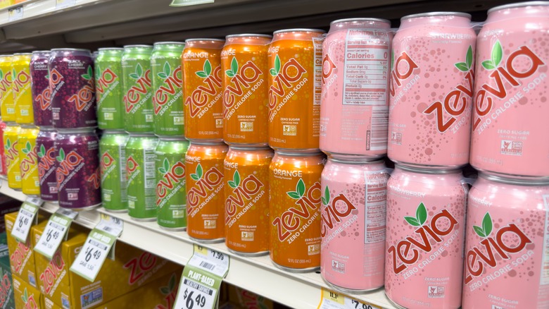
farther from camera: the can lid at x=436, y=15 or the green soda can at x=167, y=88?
the green soda can
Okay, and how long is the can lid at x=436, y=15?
59 mm
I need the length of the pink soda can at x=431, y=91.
132 mm
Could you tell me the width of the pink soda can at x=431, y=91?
70 mm
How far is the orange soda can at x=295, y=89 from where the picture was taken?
547 mm
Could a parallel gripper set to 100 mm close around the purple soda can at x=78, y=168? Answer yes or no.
yes
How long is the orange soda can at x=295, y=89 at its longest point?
120 mm
